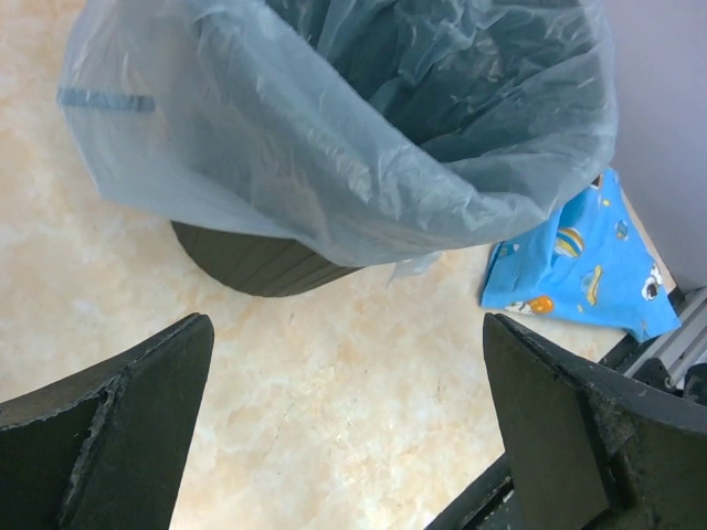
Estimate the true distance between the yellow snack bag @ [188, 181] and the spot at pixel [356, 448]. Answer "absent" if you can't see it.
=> absent
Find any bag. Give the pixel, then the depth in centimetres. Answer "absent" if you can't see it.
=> [333, 123], 17.7 centimeters
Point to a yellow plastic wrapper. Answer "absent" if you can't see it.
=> absent
